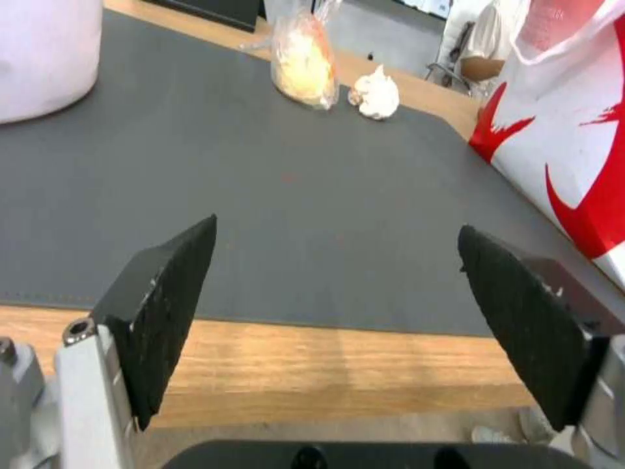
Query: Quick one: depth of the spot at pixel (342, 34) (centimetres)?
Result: 328.4 centimetres, roughly.
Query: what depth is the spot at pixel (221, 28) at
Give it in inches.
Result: Approximately 21.1 inches.
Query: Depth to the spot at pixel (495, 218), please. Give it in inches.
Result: Around 13.7 inches.
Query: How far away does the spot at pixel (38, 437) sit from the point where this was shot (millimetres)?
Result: Estimated at 67 millimetres.
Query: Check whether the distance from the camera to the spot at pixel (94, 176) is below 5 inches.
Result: no
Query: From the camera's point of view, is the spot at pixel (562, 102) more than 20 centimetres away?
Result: yes
